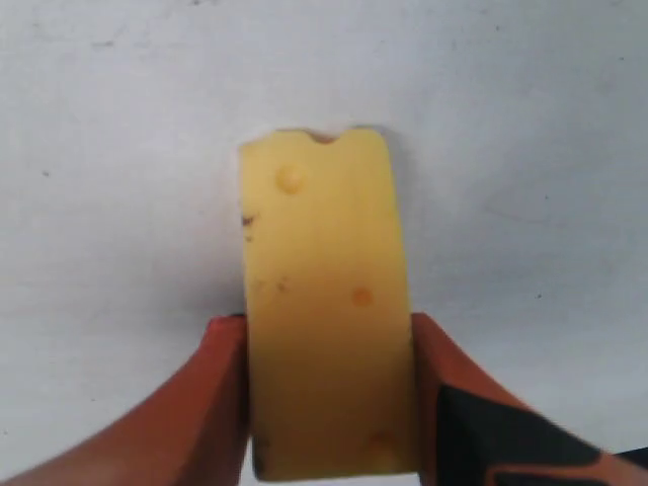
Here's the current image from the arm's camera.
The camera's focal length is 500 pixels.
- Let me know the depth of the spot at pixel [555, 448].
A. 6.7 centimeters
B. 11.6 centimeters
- A
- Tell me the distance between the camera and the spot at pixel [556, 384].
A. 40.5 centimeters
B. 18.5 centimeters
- B
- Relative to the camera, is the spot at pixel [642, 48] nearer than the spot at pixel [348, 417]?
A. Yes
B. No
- B
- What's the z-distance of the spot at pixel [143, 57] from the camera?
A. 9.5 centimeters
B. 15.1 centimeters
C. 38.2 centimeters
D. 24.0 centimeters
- A
